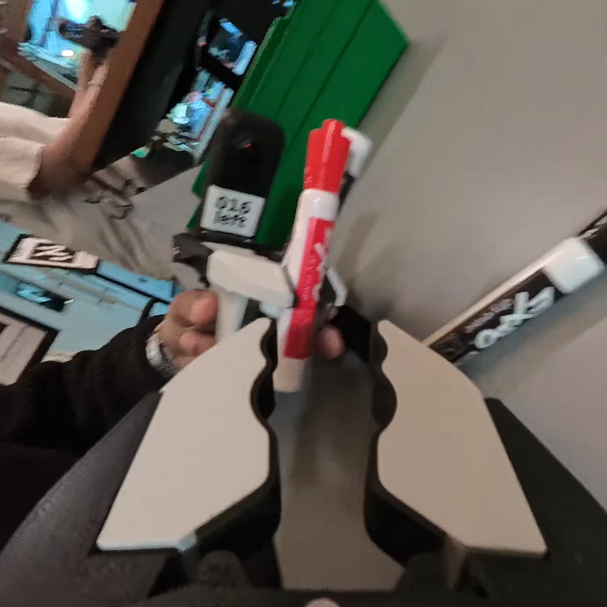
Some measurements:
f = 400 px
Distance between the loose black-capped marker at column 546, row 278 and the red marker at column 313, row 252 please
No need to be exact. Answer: 9 centimeters.
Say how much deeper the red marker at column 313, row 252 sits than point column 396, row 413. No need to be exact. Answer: 9 centimeters.
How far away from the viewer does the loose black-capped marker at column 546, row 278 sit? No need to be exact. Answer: 15 centimeters.
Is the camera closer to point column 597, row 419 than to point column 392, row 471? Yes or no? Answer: No.
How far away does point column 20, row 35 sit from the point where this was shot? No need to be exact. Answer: 532 centimeters.
